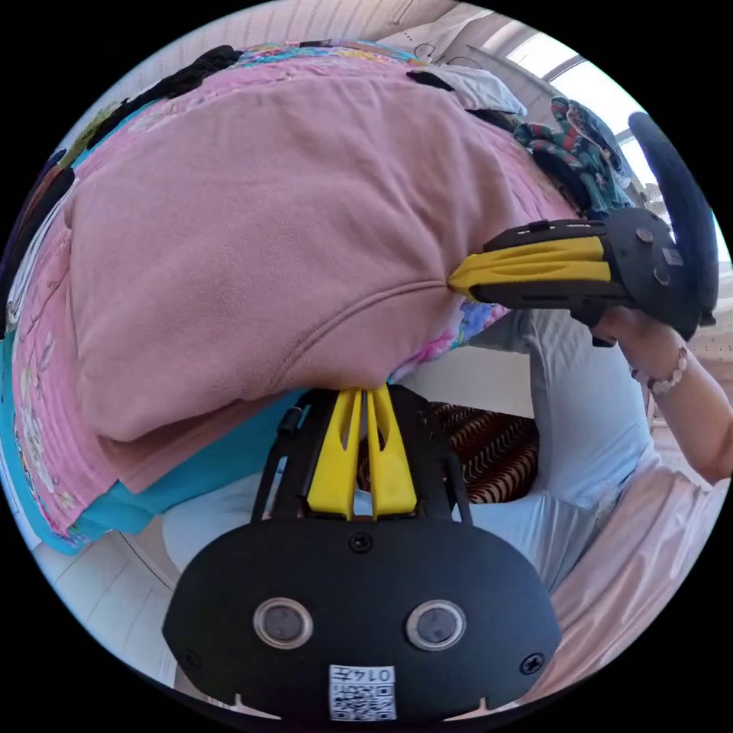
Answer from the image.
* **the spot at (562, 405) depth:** 27.2 centimetres.
